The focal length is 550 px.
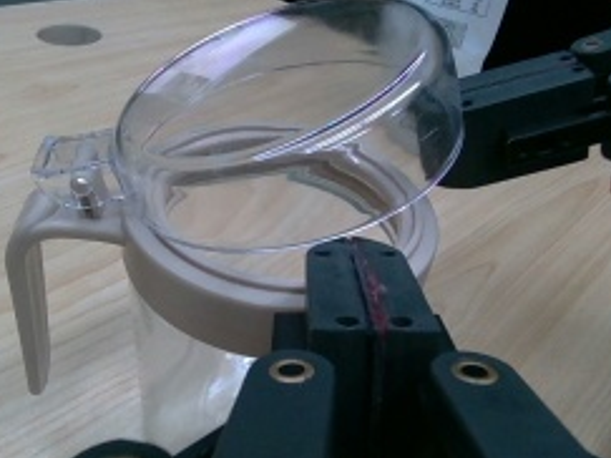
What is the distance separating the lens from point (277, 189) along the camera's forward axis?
96mm

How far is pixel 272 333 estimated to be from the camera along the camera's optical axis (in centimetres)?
9.2

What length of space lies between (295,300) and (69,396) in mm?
133

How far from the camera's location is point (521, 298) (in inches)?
10.48

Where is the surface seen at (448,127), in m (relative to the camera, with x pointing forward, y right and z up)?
(0.104, 0.027, 0.019)

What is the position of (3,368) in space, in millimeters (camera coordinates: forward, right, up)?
(194, -110, -51)

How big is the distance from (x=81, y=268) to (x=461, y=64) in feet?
0.791

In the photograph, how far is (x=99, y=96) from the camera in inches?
14.54

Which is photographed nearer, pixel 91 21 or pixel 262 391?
pixel 262 391

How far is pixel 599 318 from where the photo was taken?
262mm

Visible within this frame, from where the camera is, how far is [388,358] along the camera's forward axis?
0.077 metres

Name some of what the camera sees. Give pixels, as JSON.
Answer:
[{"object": "see-through hinged lid", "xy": [292, 117]}]

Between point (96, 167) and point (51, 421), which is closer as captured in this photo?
point (96, 167)

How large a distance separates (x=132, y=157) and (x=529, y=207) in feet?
0.935

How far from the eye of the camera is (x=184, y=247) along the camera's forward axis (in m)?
0.100

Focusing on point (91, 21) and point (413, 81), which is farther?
point (91, 21)

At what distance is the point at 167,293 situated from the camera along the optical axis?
100 mm
